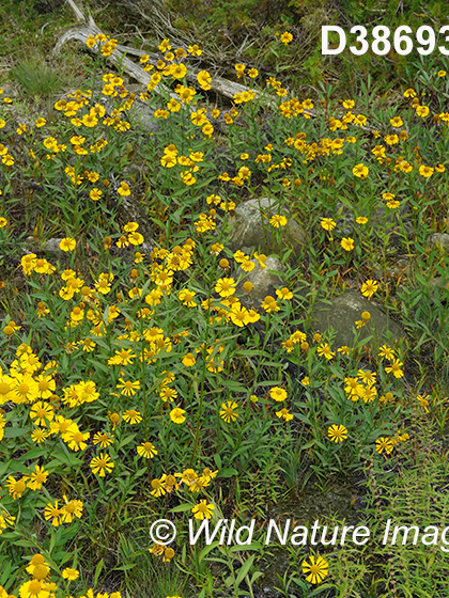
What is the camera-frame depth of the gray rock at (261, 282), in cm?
377.1
